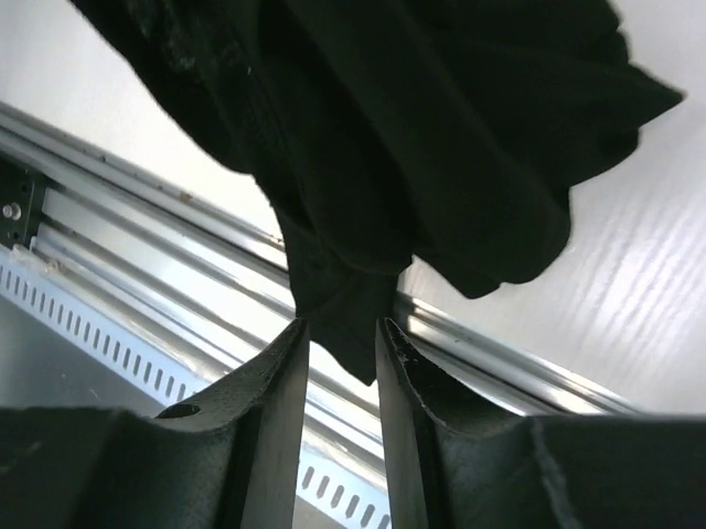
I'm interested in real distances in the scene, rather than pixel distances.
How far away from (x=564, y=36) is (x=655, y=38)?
0.051 metres

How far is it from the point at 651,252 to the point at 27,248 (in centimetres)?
43.2

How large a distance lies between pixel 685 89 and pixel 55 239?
418mm

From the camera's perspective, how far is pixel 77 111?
12.59 inches

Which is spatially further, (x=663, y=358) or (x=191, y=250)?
(x=191, y=250)

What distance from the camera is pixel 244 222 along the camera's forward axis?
279mm

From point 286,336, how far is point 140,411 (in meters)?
0.265

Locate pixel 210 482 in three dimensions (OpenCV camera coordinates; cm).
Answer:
(-1.7, 2.6, 5.2)

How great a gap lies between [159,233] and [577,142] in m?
0.265

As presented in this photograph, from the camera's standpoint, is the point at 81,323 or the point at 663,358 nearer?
the point at 663,358

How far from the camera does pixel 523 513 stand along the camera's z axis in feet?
0.119

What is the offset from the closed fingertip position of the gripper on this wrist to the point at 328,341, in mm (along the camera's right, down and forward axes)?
(-10, 22, 99)

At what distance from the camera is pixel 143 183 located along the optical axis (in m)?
0.306

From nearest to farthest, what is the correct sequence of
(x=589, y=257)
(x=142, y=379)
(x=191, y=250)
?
1. (x=589, y=257)
2. (x=191, y=250)
3. (x=142, y=379)

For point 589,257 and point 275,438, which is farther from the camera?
point 589,257

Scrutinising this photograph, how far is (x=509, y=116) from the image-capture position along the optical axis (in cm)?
18.0

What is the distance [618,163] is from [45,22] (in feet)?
1.295

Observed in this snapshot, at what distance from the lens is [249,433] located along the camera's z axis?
6.2 centimetres

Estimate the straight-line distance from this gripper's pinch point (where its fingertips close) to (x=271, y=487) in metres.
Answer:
0.075

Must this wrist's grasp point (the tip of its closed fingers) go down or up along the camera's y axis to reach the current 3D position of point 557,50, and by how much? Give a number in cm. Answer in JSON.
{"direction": "up", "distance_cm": 10.9}

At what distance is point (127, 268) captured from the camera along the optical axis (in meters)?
0.320

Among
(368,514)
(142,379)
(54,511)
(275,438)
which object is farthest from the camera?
(142,379)

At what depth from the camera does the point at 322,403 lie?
0.891 ft

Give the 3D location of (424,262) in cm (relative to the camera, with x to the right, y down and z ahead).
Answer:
(3.9, -0.3, 23.9)

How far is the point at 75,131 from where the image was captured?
1.061ft

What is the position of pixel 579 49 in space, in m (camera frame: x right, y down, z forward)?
(0.093, -0.090, 0.175)

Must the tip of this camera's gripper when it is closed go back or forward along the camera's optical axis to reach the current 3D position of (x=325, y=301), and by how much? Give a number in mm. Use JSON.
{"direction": "forward", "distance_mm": 92}
